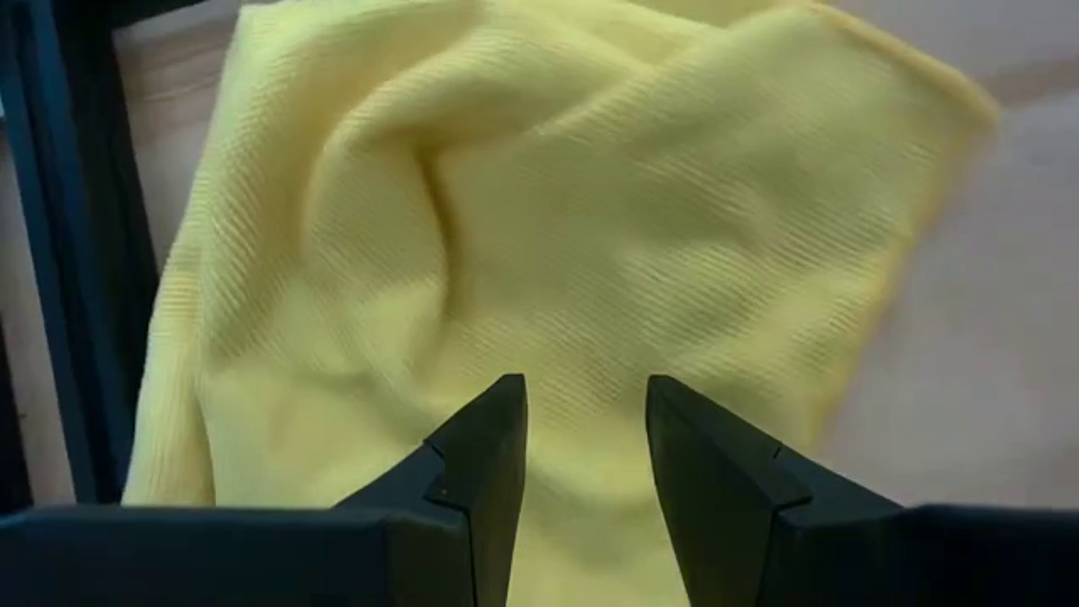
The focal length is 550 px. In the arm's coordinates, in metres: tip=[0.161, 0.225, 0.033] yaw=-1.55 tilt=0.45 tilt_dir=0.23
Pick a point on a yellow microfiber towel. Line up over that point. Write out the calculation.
Yellow microfiber towel: at (590, 194)
Where the gripper would land: (595, 392)
Offset right in the image ~ 0.000 m
Offset up in the image ~ 0.049 m
Image right, in the arm's axes = (cos(yaw), sin(yaw)) = (cos(-1.55), sin(-1.55)) = (0.021, -1.000)
Image up, in the arm's axes = (-sin(yaw), cos(yaw)) = (1.000, 0.021)
Move = offset right * image right + offset up * image up = 0.000 * (0.021, -1.000) + 0.049 * (1.000, 0.021) = (0.049, 0.001) m
Goal = tip + move = (0.161, 0.225) + (0.049, 0.001) = (0.210, 0.226) m
Length of the move = sqrt(0.049**2 + 0.001**2) = 0.049 m
Lined up to begin with (within 0.02 m)? 0.049 >= 0.02, so no
